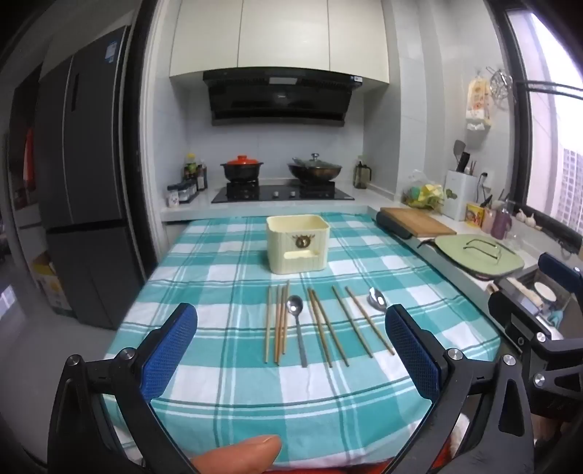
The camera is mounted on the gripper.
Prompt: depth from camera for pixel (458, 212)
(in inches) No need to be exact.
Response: ~35 inches

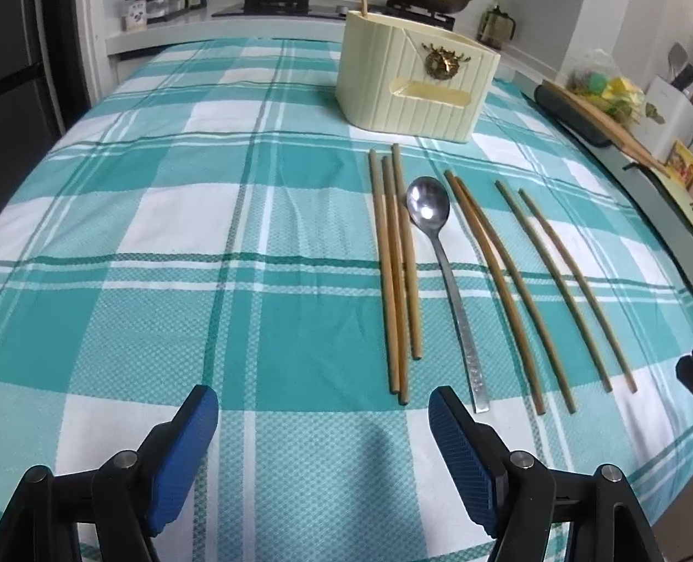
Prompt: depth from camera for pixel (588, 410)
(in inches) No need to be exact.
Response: ~7 inches

